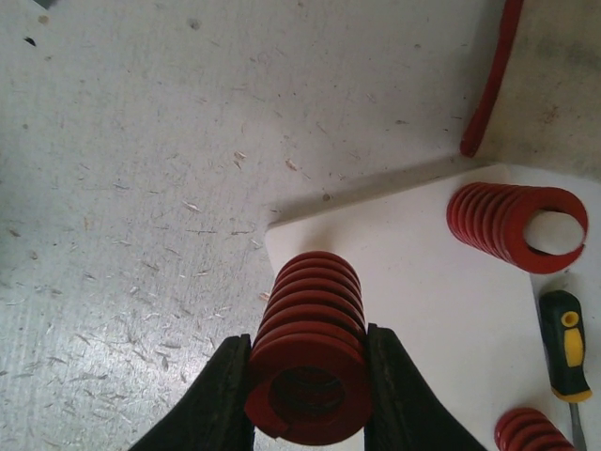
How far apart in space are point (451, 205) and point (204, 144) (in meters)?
0.123

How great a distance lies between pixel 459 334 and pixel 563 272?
0.066 metres

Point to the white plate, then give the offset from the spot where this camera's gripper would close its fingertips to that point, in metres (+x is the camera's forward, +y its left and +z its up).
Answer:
(413,310), offset (0.090, -0.058, -0.011)

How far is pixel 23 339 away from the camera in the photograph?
0.193m

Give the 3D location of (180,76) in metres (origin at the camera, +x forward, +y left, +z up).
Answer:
(0.174, 0.056, 0.070)

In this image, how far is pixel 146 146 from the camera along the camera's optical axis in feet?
0.585

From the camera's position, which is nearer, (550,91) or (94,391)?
(550,91)

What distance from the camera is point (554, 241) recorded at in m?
0.118

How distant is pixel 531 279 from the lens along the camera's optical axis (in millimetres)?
192

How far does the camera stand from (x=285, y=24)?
0.171 meters

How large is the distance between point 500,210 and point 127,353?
19.2 cm

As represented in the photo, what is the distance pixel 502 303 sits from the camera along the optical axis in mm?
184

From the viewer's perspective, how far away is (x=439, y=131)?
18.0 cm

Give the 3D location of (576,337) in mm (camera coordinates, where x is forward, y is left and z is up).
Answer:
(182, -140, -57)

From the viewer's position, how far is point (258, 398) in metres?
0.087

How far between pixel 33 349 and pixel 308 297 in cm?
17.8

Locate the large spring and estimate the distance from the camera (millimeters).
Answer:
[315, 310], 93 millimeters

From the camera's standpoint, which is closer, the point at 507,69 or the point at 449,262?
the point at 507,69
